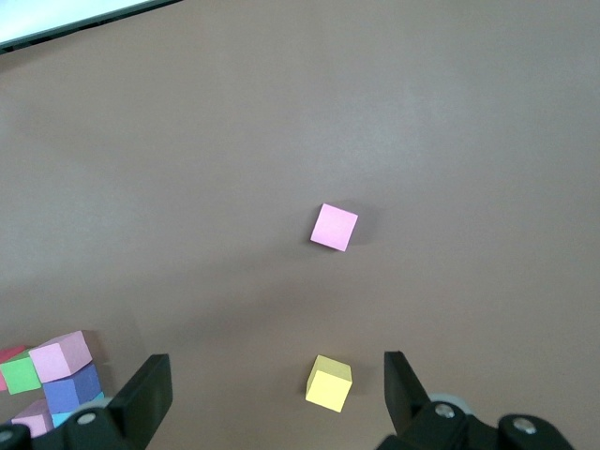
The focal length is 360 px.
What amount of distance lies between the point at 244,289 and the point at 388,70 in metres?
0.46

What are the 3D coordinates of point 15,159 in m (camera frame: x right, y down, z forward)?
(-0.529, -0.123, 0.663)

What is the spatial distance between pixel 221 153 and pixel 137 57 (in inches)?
8.75

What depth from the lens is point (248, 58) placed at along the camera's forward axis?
61.9 cm

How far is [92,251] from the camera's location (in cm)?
67.3

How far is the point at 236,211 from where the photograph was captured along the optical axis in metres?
0.65

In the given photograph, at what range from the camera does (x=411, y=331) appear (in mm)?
653

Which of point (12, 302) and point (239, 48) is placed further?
point (12, 302)

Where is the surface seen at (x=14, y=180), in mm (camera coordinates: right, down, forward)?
(-534, -85, 666)

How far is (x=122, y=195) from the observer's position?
2.160 feet

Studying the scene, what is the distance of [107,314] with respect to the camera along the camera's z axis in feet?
2.24

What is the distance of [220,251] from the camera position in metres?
0.66

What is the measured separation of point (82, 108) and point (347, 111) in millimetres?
472

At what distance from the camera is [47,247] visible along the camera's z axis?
0.68 meters

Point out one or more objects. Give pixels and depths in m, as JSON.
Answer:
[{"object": "loose pink cube", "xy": [335, 227], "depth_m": 0.584}]

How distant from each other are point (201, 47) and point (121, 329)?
537 millimetres

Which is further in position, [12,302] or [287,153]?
[12,302]

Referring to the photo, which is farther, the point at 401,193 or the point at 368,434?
the point at 368,434
